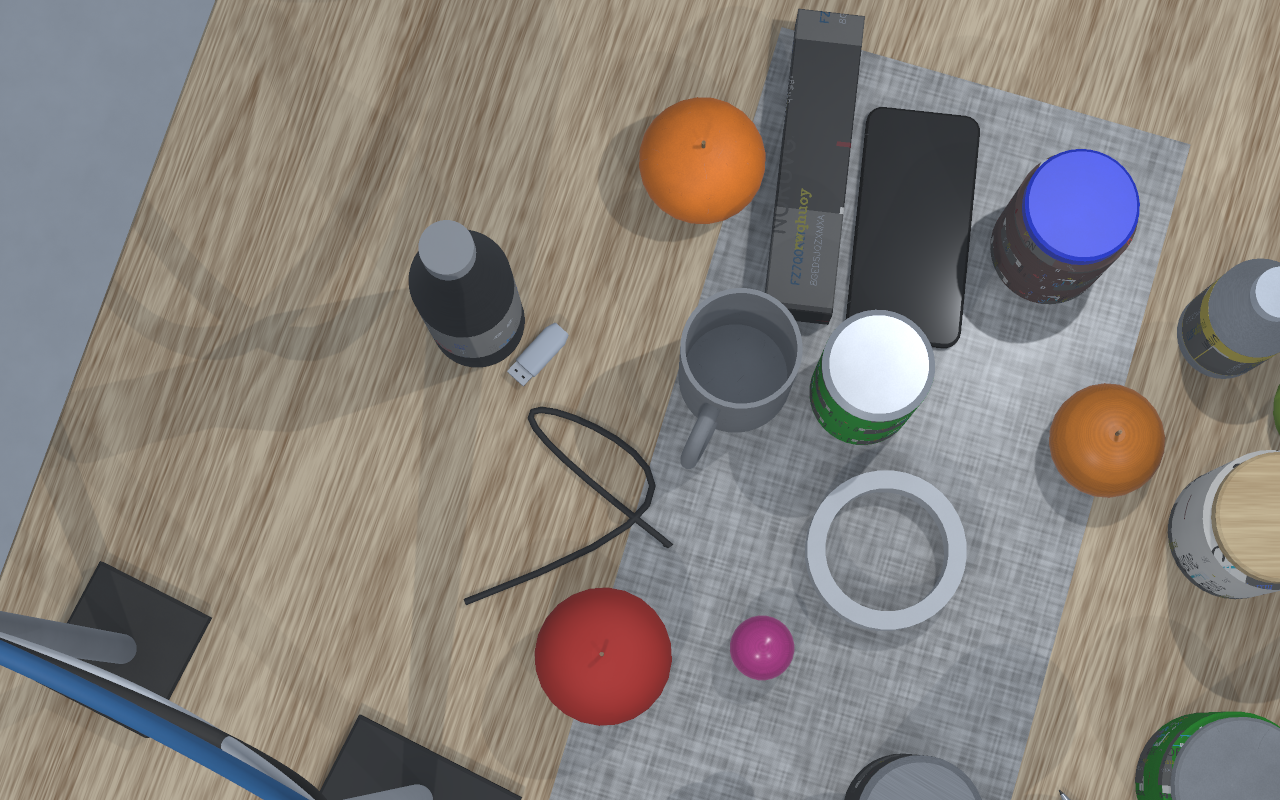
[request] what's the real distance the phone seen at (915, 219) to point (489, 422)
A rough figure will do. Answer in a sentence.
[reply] A string stretched from the phone seen at (915, 219) to point (489, 422) would measure 0.3 metres.
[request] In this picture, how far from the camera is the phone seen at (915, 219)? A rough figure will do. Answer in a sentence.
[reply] The phone seen at (915, 219) sits 1.5 metres from the camera.
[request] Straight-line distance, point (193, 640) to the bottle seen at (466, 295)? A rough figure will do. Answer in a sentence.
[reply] A string stretched from point (193, 640) to the bottle seen at (466, 295) would measure 0.3 metres.
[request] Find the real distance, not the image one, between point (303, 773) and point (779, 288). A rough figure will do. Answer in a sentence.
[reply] The distance separating point (303, 773) and point (779, 288) is roughly 0.4 metres.
